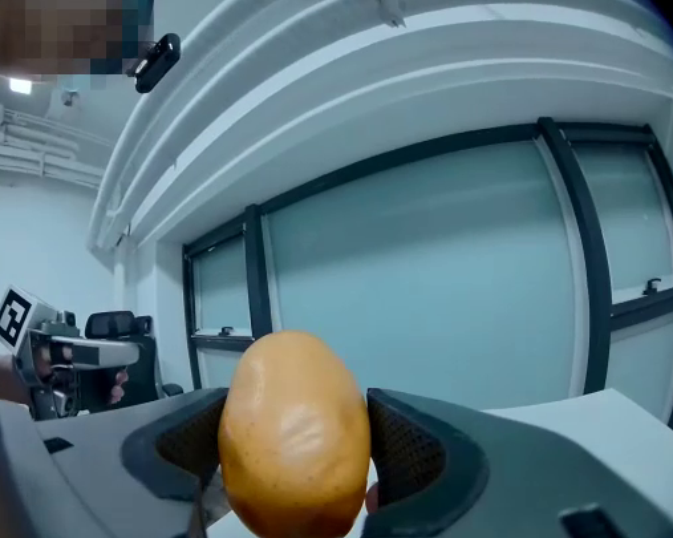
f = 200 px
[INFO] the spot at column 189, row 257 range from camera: 61.4in
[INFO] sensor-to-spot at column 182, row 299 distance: 58.9in
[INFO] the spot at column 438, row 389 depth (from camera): 32.1in
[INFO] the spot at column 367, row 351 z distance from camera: 38.2in
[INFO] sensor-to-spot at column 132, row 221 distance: 56.7in
